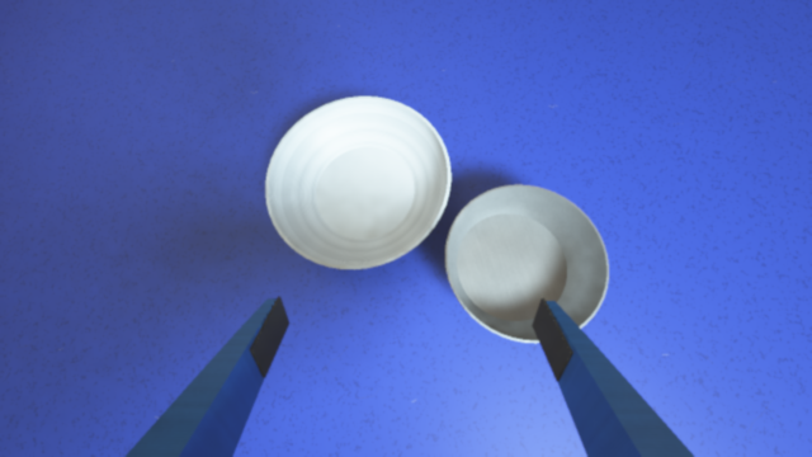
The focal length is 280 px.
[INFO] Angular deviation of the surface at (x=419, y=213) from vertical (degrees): 52 degrees
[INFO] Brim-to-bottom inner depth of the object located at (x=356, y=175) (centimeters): 2.4 centimeters
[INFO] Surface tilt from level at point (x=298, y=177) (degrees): 40 degrees
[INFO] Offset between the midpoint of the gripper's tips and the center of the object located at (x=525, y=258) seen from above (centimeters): 6.4 centimeters
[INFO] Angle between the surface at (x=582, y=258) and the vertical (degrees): 21 degrees
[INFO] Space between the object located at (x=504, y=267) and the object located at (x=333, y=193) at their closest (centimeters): 0.8 centimeters
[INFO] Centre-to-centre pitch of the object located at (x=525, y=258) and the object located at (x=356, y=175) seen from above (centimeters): 10.7 centimeters
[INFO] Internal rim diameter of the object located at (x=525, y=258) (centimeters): 8.1 centimeters
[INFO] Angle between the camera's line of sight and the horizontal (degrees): 74 degrees
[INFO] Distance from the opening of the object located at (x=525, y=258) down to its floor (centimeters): 2.5 centimeters
